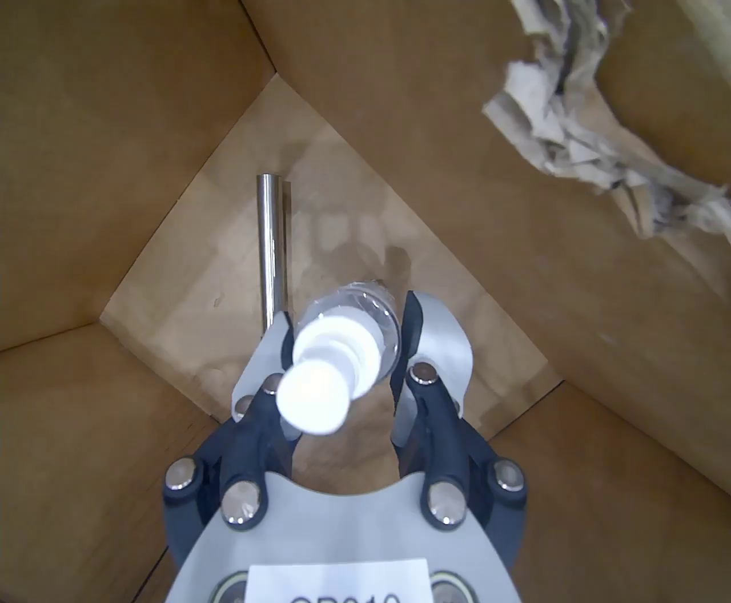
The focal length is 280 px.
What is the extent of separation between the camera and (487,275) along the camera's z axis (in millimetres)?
155

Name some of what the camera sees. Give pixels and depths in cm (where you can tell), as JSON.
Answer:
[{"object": "metal rod", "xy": [269, 245], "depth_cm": 17.5}, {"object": "small clear spray bottle", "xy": [328, 389]}]

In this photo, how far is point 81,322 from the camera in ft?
0.613

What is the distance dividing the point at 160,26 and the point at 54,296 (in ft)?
0.497

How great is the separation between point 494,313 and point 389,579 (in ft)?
0.560

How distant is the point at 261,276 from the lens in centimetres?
18.1

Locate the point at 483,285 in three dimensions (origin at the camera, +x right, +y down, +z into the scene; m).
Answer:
(0.085, -0.008, 0.184)

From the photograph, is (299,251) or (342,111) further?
(299,251)

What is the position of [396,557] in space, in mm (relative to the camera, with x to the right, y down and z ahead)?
(8, 51, 52)

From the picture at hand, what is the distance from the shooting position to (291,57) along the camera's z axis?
12.2cm

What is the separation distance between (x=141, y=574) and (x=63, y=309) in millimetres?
154

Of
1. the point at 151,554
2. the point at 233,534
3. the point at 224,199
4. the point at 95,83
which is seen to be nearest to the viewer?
the point at 233,534

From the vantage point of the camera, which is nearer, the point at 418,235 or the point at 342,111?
the point at 342,111

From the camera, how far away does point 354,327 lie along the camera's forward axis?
86 millimetres

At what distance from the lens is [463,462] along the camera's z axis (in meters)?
0.066

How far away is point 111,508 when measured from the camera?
0.426 feet

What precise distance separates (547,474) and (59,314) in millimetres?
319

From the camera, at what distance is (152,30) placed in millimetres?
88
